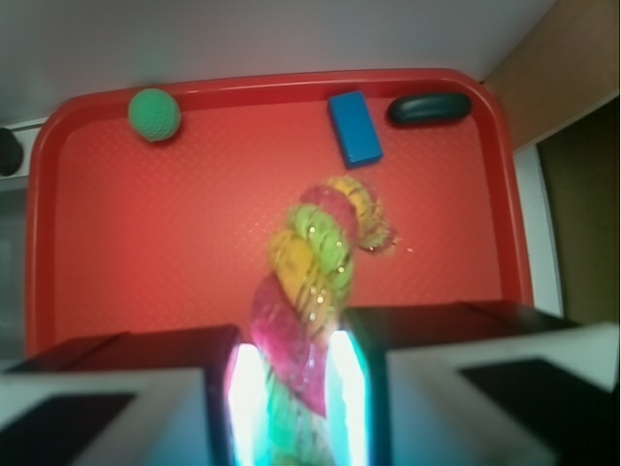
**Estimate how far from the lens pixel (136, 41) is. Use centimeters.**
22.1 centimeters

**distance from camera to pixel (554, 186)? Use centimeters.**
26.8 centimeters

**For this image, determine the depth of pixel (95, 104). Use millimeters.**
268 millimeters

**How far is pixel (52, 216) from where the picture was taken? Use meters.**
0.269 meters

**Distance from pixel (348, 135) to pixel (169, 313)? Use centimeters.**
20.7 centimeters

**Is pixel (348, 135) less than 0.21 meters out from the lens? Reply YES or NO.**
NO

